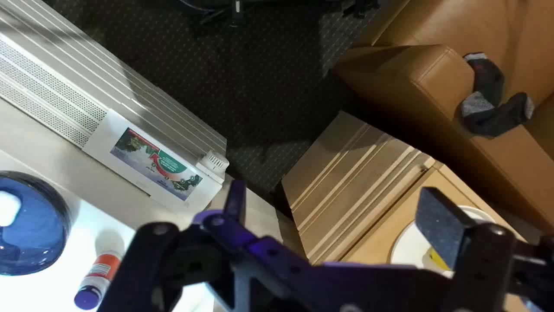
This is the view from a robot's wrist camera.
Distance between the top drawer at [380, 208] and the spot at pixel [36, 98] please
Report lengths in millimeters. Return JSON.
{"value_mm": 803}
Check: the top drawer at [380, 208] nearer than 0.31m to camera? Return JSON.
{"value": false}
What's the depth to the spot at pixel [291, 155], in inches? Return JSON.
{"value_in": 56.9}
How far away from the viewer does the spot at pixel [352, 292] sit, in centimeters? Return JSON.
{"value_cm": 7.8}
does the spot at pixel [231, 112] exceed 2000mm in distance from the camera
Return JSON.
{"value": false}
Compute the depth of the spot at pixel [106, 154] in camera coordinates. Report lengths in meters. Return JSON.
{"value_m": 0.743}
